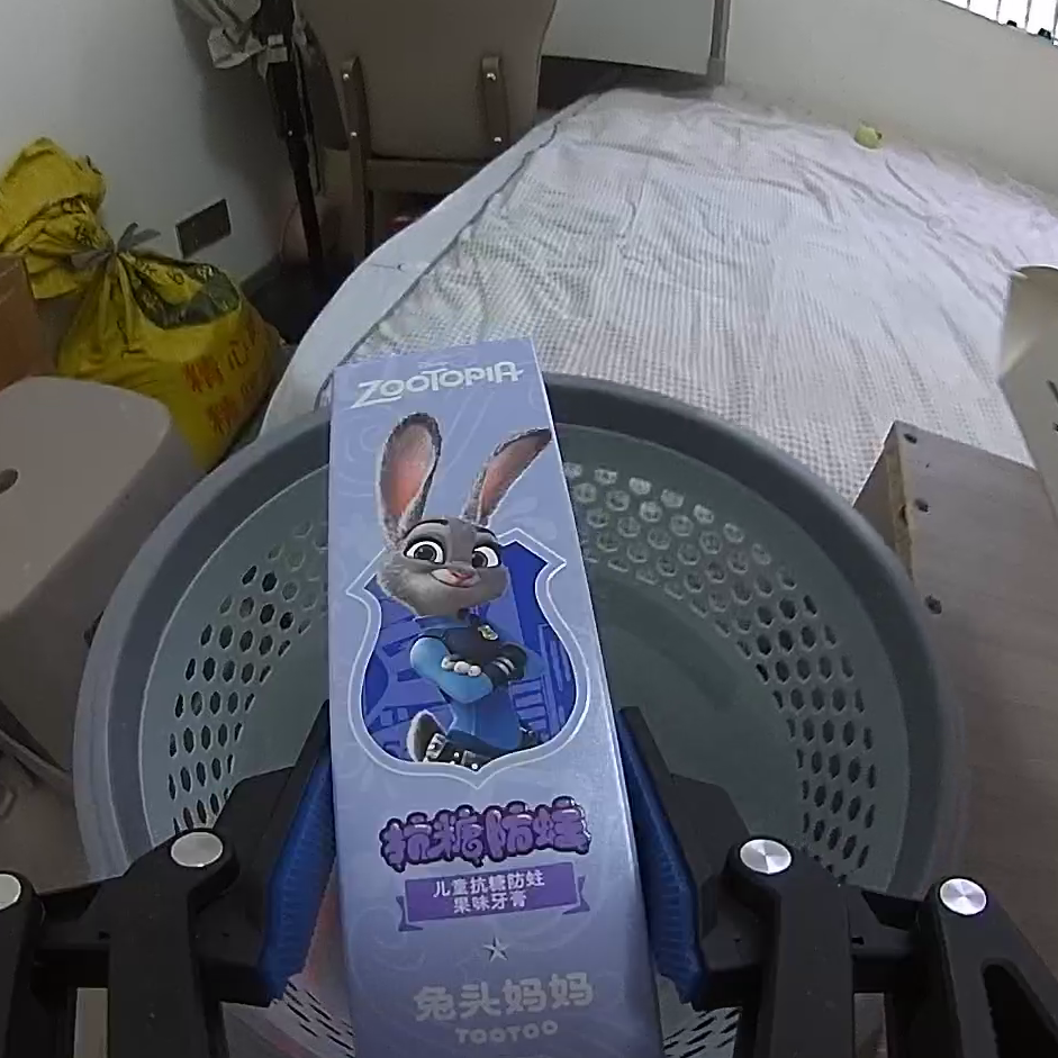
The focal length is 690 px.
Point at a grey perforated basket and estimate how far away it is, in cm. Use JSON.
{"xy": [759, 625], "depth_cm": 26.9}
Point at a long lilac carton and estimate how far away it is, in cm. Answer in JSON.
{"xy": [496, 945], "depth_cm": 8.4}
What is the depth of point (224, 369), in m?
1.106
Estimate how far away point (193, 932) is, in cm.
6.4
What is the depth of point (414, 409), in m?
0.136
